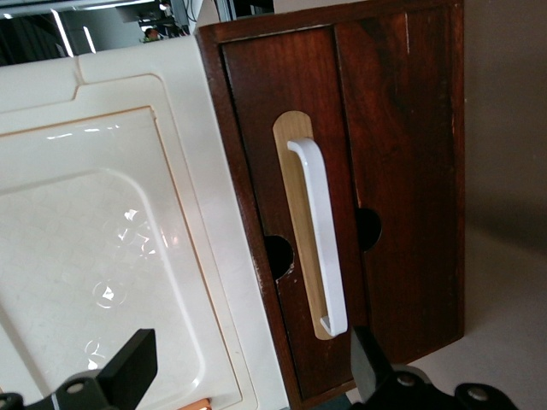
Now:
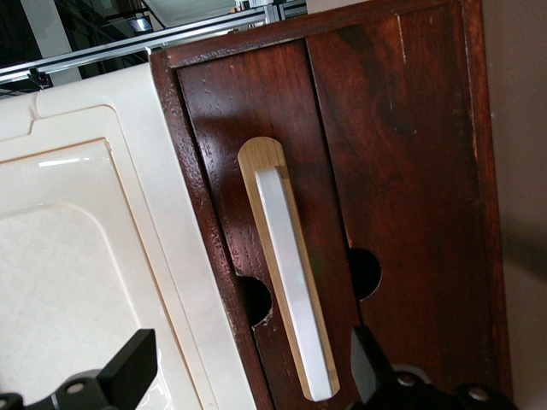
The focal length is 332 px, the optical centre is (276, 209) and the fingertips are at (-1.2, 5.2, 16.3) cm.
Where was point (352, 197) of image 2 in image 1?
[363, 165]
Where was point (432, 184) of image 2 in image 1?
[421, 154]
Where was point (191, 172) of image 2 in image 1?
[231, 140]
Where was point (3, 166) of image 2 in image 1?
[44, 131]
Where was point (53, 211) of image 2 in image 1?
[93, 177]
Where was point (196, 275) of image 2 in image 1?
[229, 236]
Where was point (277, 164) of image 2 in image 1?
[306, 135]
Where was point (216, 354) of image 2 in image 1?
[244, 306]
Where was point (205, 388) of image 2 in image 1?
[233, 338]
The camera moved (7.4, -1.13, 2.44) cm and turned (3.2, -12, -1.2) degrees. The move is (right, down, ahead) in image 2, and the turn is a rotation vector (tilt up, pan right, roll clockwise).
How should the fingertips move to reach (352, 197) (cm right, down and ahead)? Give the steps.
In image 1: (363, 165)
Lens distortion: small
Corrected for the turn = (363, 165) rotated by (-3.2, 12, 1.2) degrees = (443, 184)
Disparity in x = 443 − 352 = 91 px
Pixels from centre = 443 − 276 = 167 px
Depth = (focal length × move right − pixels from centre × move ahead) / disparity = (332 × 7.4 − 167 × 2.44) / 91 = (2456.8 − 407.48) / 91 = 2049.32 / 91 = 22.5 cm
Right of the camera = (x − centre x) × depth / focal length = (352 − 276) × 22.5 / 332 = 5.2 cm
Down from the camera = (y − centre y) × depth / focal length = (197 − 209) × 22.5 / 332 = -0.8 cm
Offset = (right, down, depth) − fingertips = (5.2, -0.8, 22.5) − (-1.2, 5.2, 16.3) = (6.4, -6.0, 6.2) cm
Would closing now pinch that exact spot? no
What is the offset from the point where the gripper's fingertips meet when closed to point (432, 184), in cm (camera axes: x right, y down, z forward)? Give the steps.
In image 1: (421, 154)
Lens distortion: small
Corrected for the turn = (421, 154) rotated by (-3.2, 12, 1.2) degrees = (513, 171)
Disparity in x = 513 − 432 = 81 px
Pixels from centre = 513 − 276 = 237 px
Depth = (focal length × move right − pixels from centre × move ahead) / disparity = (332 × 7.4 − 237 × 2.44) / 81 = (2456.8 − 578.28) / 81 = 1878.52 / 81 = 23.2 cm
Right of the camera = (x − centre x) × depth / focal length = (432 − 276) × 23.2 / 332 = 10.9 cm
Down from the camera = (y − centre y) × depth / focal length = (184 − 209) × 23.2 / 332 = -1.7 cm
Offset = (right, down, depth) − fingertips = (10.9, -1.7, 23.2) − (-1.2, 5.2, 16.3) = (12.1, -6.9, 6.9) cm
Would closing now pinch that exact spot? no
